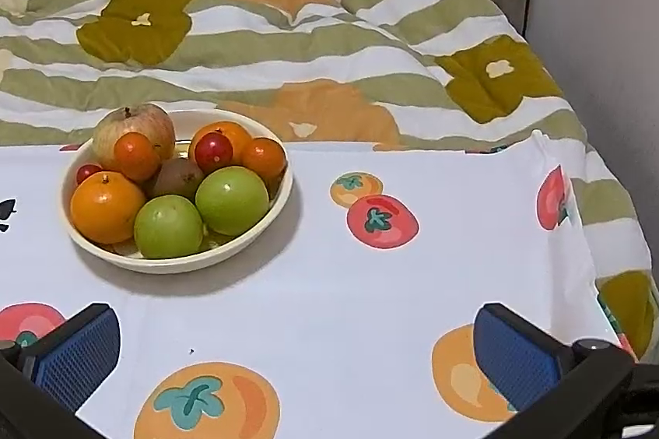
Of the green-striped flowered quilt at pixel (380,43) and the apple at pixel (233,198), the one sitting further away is the green-striped flowered quilt.
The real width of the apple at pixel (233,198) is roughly 2 in.
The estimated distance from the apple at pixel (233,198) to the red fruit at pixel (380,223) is 5 in.
